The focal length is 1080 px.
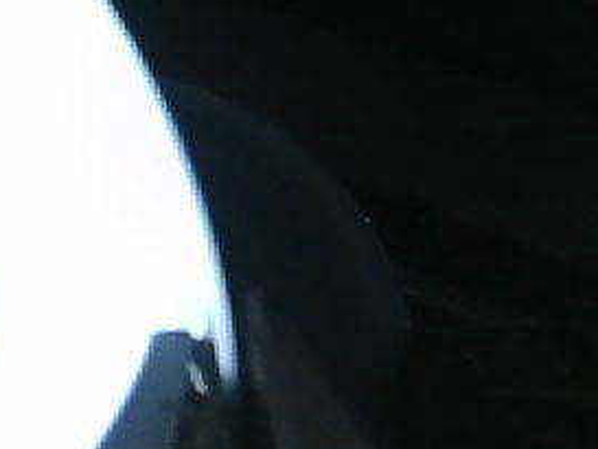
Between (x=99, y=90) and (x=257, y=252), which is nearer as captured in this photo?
(x=99, y=90)

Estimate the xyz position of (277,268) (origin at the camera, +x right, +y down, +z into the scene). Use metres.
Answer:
(-0.004, 0.008, 0.199)

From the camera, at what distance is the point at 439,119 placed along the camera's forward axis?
20.2 centimetres

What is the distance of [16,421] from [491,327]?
0.090 meters

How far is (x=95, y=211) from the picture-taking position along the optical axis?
0.128 metres

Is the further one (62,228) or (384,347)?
(384,347)

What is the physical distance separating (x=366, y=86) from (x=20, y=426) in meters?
0.096

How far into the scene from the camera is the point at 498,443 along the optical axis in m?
0.193

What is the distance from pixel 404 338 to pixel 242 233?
0.034 meters

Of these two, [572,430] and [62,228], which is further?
[572,430]

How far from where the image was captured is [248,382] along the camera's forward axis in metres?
0.101

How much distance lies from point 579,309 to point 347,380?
42 millimetres

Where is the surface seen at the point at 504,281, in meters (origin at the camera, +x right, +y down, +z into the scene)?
(0.036, 0.010, 0.196)

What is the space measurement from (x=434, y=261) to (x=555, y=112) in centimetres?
3.4

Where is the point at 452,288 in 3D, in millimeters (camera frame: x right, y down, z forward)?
(27, 11, 198)

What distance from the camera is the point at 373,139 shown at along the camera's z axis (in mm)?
203

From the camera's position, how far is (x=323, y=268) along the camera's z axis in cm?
19.9

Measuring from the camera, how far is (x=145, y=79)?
0.392 feet

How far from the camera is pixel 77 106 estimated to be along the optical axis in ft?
0.412

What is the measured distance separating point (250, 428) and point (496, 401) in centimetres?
10.7

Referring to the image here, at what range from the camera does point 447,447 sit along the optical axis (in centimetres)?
19.4
